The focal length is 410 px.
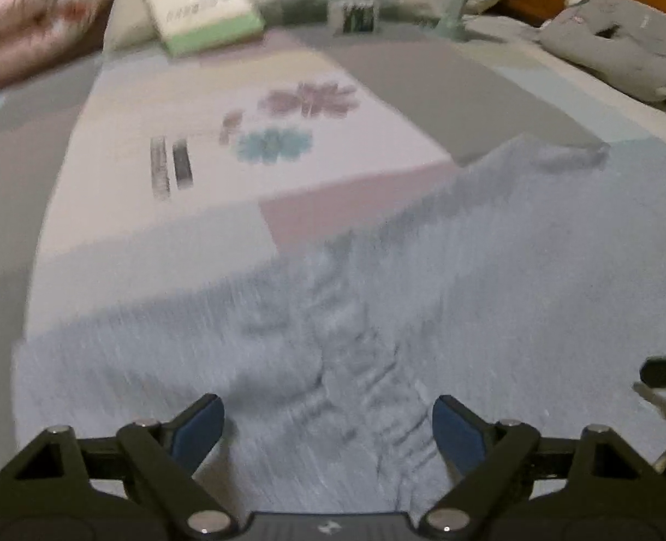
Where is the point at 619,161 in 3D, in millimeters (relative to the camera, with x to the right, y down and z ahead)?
(301, -122, 340)

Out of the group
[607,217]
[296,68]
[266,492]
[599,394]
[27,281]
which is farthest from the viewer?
[296,68]

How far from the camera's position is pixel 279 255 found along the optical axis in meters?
0.249

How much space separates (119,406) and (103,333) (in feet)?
0.151

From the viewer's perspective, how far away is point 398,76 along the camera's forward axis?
1.598 feet

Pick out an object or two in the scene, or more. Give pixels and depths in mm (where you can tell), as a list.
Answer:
- small box (355,13): 619 mm
- patchwork bedspread (278,118): 396 mm
- gathered elastic band (361,368)
- green-edged book (202,13): 594 mm
- grey cushion (622,47): 561 mm

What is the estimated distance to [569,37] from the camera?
645 millimetres

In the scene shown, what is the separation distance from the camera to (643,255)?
0.825ft

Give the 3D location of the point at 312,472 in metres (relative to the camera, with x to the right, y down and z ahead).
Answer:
(-0.008, 0.083, 0.154)

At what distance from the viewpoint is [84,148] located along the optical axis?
14.50 inches

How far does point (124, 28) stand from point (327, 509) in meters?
0.853

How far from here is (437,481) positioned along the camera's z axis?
146mm

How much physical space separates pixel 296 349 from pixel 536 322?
13.5 cm

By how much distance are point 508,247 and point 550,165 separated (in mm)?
137

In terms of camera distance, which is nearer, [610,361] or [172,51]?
[610,361]

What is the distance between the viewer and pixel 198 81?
1.612 feet

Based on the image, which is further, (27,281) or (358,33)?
(358,33)

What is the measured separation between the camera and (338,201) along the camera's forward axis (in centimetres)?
29.4
